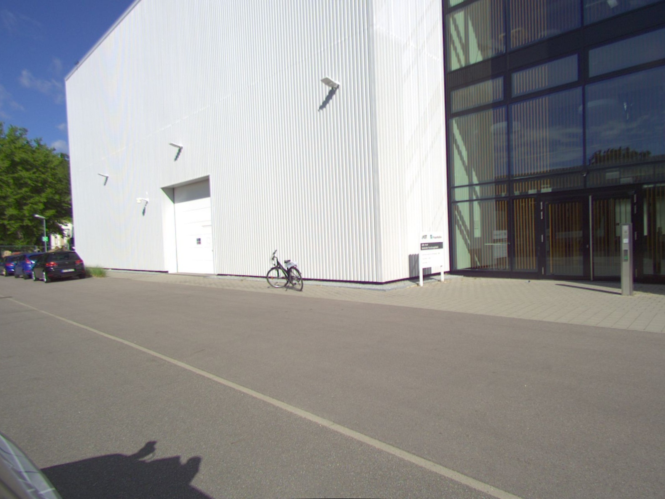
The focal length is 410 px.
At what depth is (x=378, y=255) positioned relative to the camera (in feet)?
38.5

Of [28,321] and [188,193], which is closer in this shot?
[28,321]

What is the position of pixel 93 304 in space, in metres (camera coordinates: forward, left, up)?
(12.08, 6.84, -1.53)

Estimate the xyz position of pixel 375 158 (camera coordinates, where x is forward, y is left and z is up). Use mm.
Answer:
(11675, -1211, 2508)

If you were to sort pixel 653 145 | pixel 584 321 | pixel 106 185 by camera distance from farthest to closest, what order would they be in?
pixel 106 185 > pixel 653 145 > pixel 584 321

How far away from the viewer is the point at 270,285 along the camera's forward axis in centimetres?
1254

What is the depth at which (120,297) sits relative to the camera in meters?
13.4

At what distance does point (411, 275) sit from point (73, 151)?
3092 cm

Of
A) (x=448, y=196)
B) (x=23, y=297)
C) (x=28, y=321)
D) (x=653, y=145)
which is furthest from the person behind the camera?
(x=23, y=297)

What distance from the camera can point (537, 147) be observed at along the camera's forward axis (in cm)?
1211

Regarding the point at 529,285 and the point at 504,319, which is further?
the point at 529,285

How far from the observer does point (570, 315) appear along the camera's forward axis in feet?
22.5

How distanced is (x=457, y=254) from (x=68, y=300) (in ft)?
42.9

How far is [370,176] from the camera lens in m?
11.9

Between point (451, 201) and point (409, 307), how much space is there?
22.9 ft

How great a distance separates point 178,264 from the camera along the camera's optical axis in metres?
22.2

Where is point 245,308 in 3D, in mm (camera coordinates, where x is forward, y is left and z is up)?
(9543, 1970, -1311)

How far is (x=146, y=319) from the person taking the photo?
9.04m

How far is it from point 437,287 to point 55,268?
18768mm

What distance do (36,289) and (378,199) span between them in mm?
15854

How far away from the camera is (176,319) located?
348 inches

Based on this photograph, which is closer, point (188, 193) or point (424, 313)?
point (424, 313)

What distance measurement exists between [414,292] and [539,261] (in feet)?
14.9
